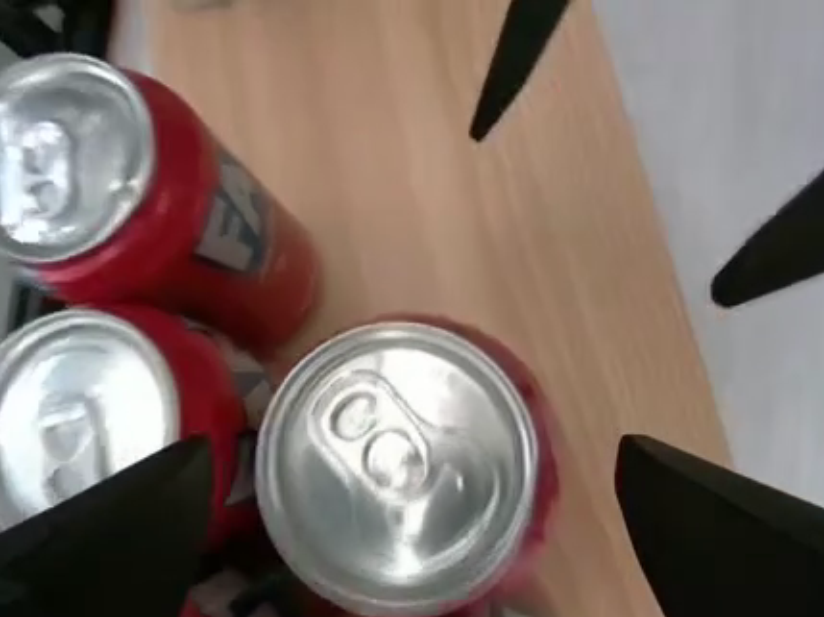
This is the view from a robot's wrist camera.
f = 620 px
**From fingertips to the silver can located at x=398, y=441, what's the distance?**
roughly 8 millimeters

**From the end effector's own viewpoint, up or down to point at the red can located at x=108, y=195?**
up

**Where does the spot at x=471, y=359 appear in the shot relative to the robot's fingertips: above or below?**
above

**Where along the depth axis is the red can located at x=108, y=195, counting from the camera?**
roughly 142 millimeters

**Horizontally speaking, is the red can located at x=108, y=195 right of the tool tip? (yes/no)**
no

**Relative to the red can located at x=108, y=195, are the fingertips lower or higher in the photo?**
lower

